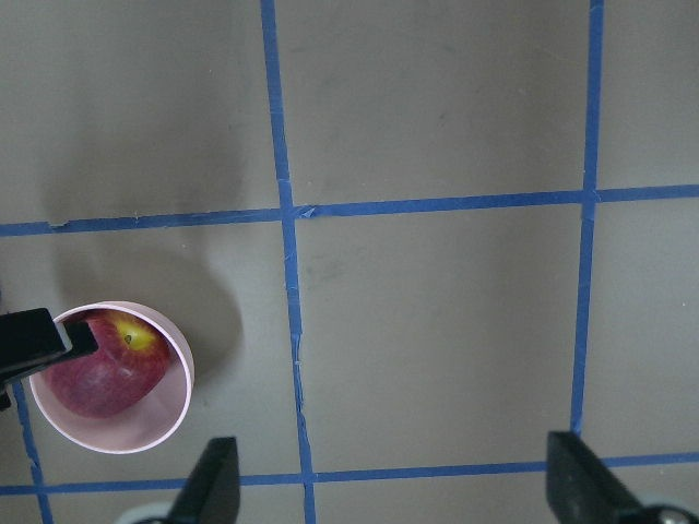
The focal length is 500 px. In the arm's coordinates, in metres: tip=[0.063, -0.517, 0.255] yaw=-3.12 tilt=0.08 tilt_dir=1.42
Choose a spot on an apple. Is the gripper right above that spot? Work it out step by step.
Apple: pixel (98, 384)
Where the gripper would land: (371, 280)
Offset right in the image ~ -0.200 m
Offset up in the image ~ -0.062 m
Image right, in the arm's axes = (cos(yaw), sin(yaw)) = (cos(-3.12), sin(-3.12)) = (-1.000, -0.022)
Image up, in the arm's axes = (-sin(yaw), cos(yaw)) = (0.022, -1.000)
Move = offset right * image right + offset up * image up = -0.200 * (-1.000, -0.022) + (-0.062) * (0.022, -1.000) = (0.199, 0.066) m
Goal = tip + move = (0.063, -0.517) + (0.199, 0.066) = (0.262, -0.451) m
Length of the move = sqrt(0.199**2 + 0.066**2) = 0.210 m
Lined up (within 0.02 m)? 0.210 >= 0.02, so no
